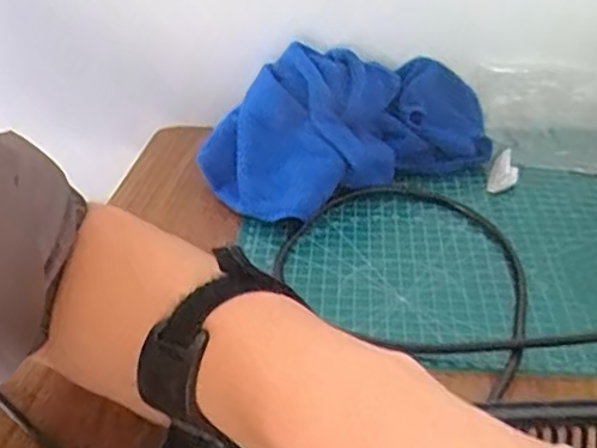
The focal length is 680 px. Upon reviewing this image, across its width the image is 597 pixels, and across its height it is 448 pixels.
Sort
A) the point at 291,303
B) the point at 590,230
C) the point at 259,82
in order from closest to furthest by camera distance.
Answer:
the point at 291,303, the point at 590,230, the point at 259,82

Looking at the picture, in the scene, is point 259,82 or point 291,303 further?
point 259,82

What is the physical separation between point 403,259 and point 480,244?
2.22 inches

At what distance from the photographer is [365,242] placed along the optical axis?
48.8 centimetres

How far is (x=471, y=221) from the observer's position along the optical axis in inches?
19.83

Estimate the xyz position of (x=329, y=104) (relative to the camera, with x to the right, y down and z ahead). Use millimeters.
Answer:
(25, -94, 541)

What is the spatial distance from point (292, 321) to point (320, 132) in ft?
0.997

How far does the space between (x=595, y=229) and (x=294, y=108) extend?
244 millimetres

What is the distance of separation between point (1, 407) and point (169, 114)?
0.371 m

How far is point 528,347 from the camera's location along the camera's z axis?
376mm

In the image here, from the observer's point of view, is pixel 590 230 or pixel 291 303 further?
pixel 590 230

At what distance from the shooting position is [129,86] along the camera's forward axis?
2.252 ft

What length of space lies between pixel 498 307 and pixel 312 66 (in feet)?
0.806

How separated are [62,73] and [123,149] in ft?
0.329

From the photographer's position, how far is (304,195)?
0.498 m

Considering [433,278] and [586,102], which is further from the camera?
[586,102]

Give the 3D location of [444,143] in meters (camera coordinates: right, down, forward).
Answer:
(0.119, -0.066, 0.555)

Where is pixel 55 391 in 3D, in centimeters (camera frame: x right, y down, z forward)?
(-13.6, 9.4, 38.5)

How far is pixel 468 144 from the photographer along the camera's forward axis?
0.560 metres

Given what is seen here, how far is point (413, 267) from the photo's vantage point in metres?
0.463

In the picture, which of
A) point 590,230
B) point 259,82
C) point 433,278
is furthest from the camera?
point 259,82

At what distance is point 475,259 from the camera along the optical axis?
46.5 centimetres

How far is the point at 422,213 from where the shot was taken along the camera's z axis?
0.514m
